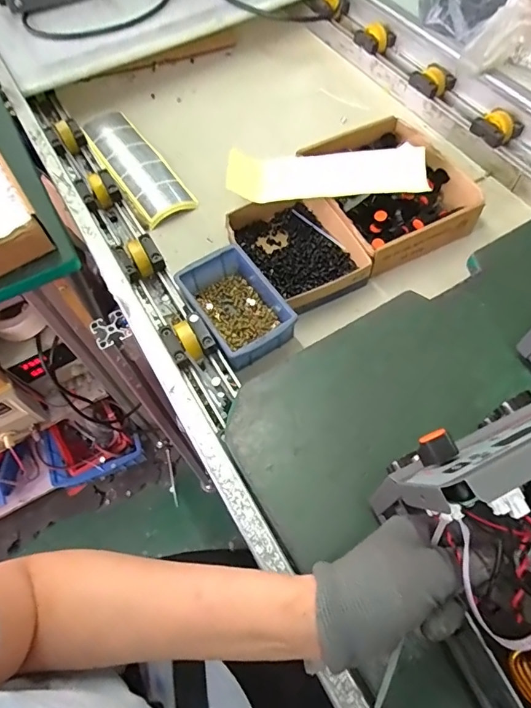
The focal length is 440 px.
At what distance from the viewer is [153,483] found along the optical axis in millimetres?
1161

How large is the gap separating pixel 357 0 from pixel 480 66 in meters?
0.324

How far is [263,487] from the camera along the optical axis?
388 mm

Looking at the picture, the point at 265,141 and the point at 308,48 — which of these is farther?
the point at 308,48

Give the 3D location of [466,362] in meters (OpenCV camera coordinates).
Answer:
(0.196, 0.009, 0.435)

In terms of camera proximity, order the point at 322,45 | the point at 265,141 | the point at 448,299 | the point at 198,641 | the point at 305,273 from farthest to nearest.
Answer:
the point at 322,45 > the point at 265,141 > the point at 305,273 > the point at 448,299 > the point at 198,641

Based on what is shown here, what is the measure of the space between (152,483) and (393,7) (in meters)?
1.146

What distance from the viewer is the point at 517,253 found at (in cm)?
49.9

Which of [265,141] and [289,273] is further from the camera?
[265,141]

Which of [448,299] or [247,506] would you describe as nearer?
[247,506]

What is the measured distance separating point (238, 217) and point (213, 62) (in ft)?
1.584

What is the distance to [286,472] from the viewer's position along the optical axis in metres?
0.393

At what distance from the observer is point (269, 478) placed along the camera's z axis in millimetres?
391

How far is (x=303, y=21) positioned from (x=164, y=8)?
0.884 ft

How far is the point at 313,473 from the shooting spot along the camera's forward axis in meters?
0.394

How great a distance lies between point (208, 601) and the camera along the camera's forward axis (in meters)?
0.270

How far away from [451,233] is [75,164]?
1.851 ft

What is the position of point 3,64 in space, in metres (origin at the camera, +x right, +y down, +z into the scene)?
(-0.423, -0.468, 0.719)

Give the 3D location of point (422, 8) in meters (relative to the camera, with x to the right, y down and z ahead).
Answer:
(0.257, -0.565, 0.728)

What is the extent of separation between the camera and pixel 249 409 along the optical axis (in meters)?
0.423

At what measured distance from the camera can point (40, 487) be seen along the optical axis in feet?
3.481

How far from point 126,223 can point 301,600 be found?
1.818 ft

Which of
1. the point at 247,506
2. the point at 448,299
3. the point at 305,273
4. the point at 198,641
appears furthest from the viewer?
the point at 305,273
